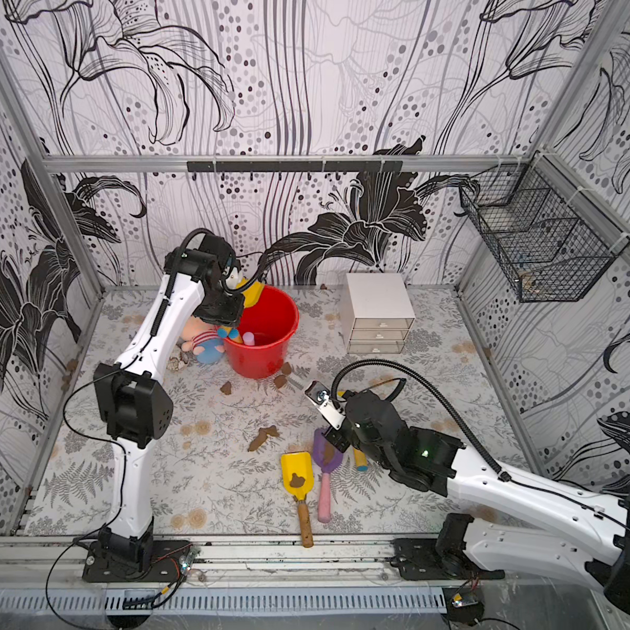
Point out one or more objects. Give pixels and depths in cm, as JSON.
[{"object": "yellow trowel wooden handle", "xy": [297, 468], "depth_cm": 86.3}, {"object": "white mini drawer cabinet", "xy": [379, 314], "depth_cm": 97.3}]
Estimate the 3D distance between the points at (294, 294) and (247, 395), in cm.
38.8
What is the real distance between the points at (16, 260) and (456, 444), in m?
0.943
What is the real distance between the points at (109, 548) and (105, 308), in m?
0.719
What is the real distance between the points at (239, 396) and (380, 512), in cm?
41.5
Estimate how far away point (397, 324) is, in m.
0.997
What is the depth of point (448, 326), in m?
1.134
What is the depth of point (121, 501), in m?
0.619
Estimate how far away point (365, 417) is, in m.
0.562
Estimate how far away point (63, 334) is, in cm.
108.4
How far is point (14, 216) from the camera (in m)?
0.857
